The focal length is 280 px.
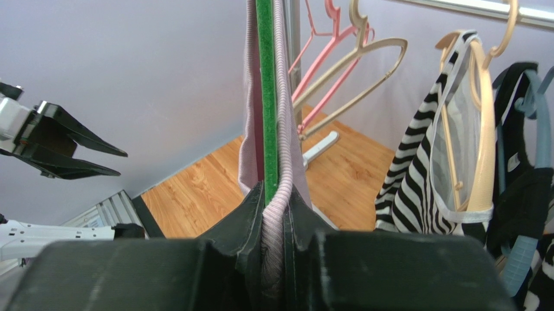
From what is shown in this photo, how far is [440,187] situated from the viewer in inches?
16.39

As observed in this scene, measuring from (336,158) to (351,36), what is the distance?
371 millimetres

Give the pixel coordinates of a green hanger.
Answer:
(265,97)

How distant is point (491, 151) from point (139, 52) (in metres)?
0.806

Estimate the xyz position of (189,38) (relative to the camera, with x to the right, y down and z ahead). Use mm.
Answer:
(-247, -345, 821)

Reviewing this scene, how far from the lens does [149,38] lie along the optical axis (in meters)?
0.753

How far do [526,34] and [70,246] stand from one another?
70.8cm

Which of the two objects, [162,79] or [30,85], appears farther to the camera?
[162,79]

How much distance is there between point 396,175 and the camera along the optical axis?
2.040 ft

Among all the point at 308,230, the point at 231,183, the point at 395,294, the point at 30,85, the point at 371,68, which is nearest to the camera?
the point at 395,294

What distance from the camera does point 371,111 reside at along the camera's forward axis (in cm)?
89.3

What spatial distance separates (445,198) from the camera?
0.388m

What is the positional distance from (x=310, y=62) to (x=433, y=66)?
1.422 ft

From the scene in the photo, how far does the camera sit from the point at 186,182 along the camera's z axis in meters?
0.915

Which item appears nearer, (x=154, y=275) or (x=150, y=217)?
(x=154, y=275)

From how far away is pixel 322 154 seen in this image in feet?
3.066

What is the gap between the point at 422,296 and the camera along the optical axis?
2.9 centimetres

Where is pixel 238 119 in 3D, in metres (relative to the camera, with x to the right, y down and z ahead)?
(-0.135, -0.138, 1.082)
